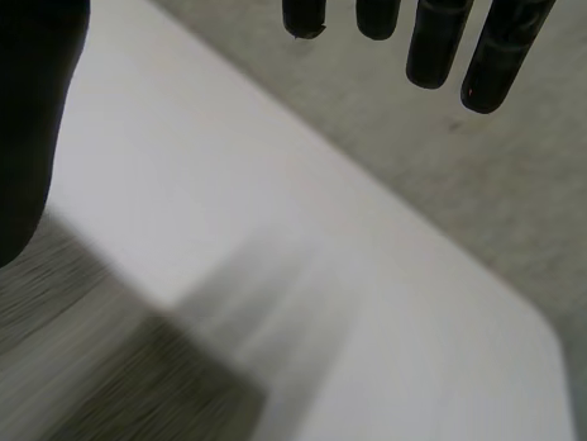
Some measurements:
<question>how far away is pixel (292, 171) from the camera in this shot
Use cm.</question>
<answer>Approx. 52.0cm</answer>
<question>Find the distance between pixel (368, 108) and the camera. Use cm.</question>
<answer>Approx. 58.8cm</answer>
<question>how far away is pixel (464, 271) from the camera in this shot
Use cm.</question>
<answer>Approx. 56.1cm</answer>
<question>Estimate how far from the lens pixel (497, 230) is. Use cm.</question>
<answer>Approx. 58.0cm</answer>
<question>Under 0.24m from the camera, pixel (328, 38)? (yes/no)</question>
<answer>No</answer>
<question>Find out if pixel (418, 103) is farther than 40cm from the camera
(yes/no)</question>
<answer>Yes</answer>
